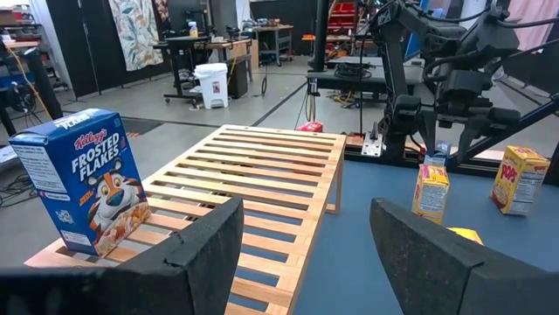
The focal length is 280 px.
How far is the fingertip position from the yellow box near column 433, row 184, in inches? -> About 16 inches.
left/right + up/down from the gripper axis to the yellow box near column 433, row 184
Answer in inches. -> 9 inches to the right, then 5 inches down.
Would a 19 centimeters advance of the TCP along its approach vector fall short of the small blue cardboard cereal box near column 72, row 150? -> No.
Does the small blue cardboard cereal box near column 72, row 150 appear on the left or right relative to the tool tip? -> Left.
